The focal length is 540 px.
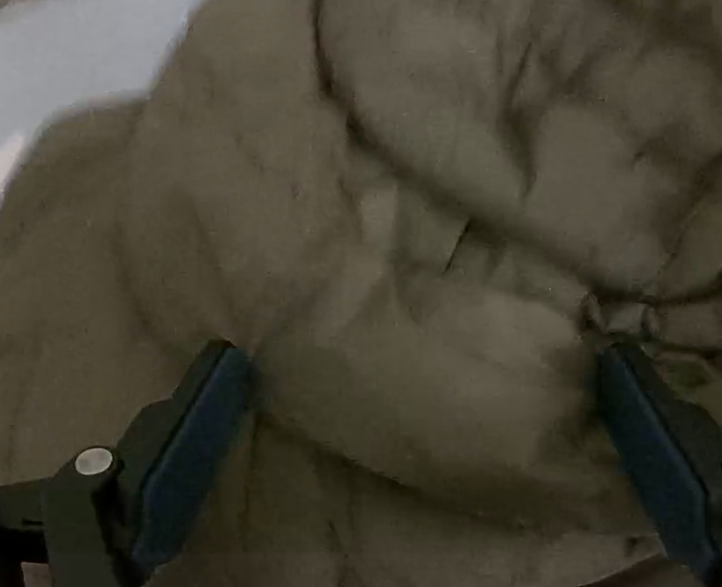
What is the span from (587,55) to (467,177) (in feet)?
0.17

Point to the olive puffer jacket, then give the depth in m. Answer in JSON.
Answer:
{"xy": [517, 144], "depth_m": 0.126}

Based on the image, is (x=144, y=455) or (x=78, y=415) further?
(x=78, y=415)

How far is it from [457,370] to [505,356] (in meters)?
0.01

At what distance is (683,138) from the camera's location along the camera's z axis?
12.1 centimetres

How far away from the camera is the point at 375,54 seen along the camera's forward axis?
11.9cm

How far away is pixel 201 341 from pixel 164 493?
48mm

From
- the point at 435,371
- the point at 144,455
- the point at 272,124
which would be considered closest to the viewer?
the point at 144,455

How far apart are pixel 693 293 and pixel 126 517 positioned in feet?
0.40

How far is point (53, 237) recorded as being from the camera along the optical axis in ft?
0.50

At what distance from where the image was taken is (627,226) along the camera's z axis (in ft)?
0.39

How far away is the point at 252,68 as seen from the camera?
13.0 centimetres

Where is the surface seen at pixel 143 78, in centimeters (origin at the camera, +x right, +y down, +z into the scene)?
(-14.3, -13.0, 30.9)

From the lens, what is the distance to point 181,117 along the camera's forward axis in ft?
0.45

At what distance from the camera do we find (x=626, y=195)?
120mm

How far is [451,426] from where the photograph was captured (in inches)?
3.97

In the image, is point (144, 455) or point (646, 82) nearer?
point (144, 455)

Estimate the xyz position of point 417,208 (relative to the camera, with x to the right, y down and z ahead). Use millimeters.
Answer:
(13, -20, 124)
